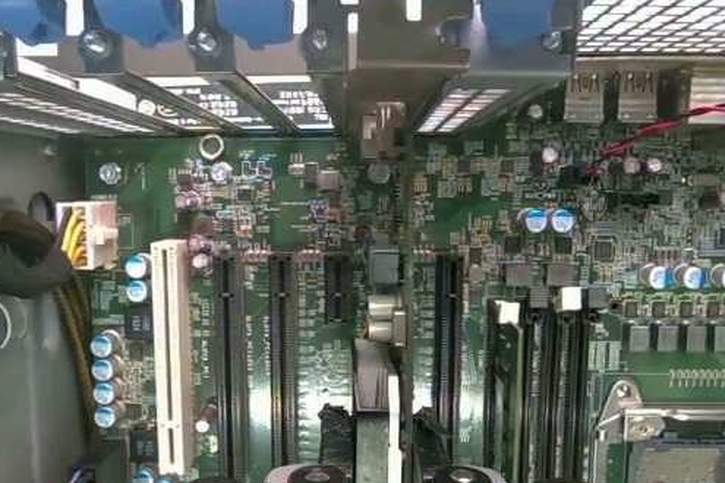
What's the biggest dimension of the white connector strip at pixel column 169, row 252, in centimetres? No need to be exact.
9 centimetres
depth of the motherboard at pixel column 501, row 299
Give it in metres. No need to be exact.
0.21 metres
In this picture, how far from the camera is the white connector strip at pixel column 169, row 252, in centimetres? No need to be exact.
20 centimetres
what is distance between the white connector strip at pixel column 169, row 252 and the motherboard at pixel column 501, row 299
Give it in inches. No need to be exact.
5 inches
